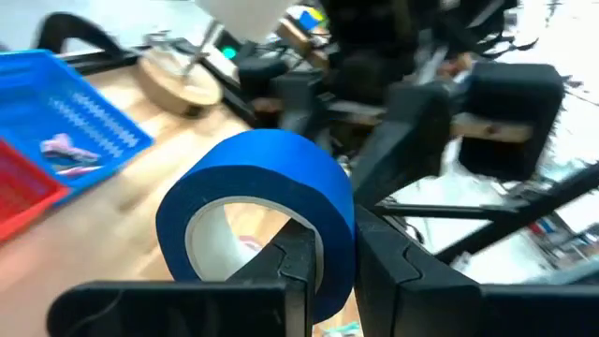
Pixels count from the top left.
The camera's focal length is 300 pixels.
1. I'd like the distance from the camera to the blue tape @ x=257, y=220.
~46.8 centimeters.
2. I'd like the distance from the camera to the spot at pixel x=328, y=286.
~8.6 centimeters.
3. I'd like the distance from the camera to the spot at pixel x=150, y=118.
~45.4 centimeters.
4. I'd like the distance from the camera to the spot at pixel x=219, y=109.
~59.8 centimeters.
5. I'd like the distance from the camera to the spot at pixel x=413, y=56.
~18.6 centimeters.
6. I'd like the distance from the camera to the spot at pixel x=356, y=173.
~14.1 centimeters.
